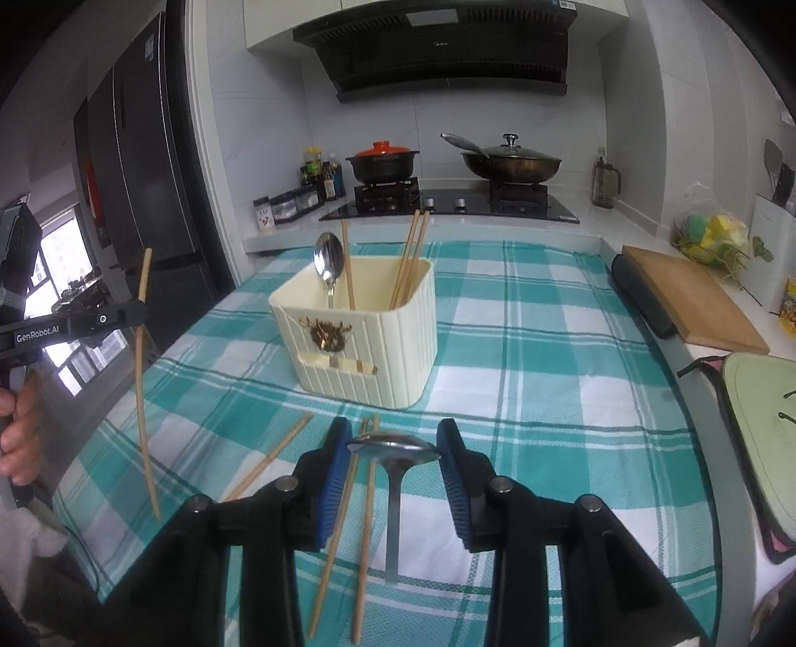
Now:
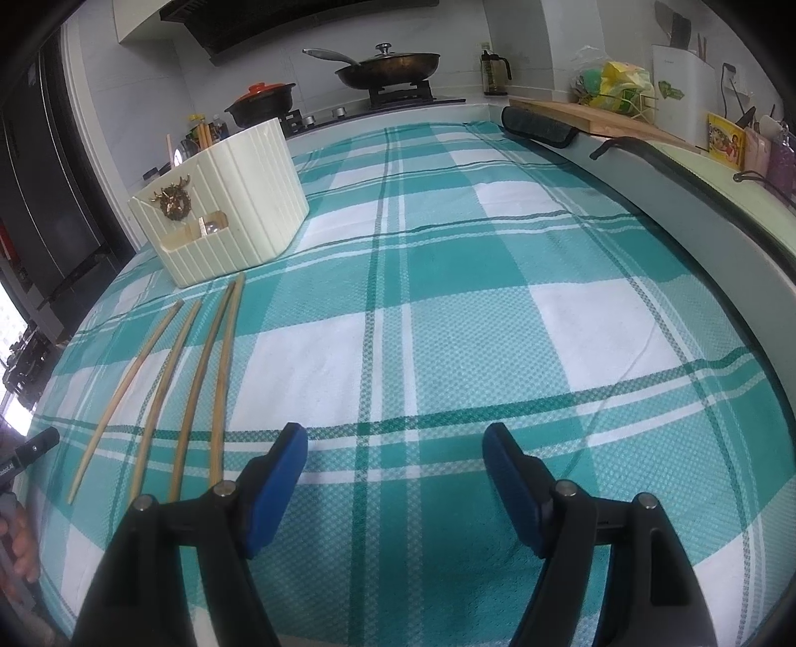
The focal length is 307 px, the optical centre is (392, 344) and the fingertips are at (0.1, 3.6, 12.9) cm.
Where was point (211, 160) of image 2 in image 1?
[378, 323]
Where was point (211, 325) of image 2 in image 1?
[351, 463]
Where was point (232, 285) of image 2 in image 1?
[367, 422]
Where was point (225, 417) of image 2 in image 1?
[369, 556]
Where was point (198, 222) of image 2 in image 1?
[346, 361]
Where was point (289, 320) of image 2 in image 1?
[424, 490]
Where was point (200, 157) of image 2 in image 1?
[367, 318]
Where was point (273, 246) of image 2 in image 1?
[409, 397]
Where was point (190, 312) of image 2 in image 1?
[324, 435]
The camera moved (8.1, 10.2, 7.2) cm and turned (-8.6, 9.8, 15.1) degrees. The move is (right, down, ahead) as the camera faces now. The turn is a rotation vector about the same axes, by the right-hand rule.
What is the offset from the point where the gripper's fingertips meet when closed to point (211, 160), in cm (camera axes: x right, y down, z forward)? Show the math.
Same point in image 1: (378, 323)
Lens distortion: too large to triangulate
Estimated depth ≈ 18.1 cm
Right of the camera ≈ -14.6 cm
Down from the camera ≈ -14.8 cm
Offset = (right, down, depth) − fingertips = (-14.6, -14.8, 18.1) − (0.1, 3.6, 12.9) = (-14.7, -18.4, 5.2) cm
Between the fingers? no
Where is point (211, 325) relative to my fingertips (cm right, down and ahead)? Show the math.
Same point in image 1: (351, 463)
Lens distortion: too large to triangulate
Estimated depth ≈ 21.4 cm
Right of the camera ≈ -14.5 cm
Down from the camera ≈ -1.5 cm
Offset = (right, down, depth) − fingertips = (-14.5, -1.5, 21.4) − (0.1, 3.6, 12.9) = (-14.6, -5.1, 8.5) cm
Between the fingers? no
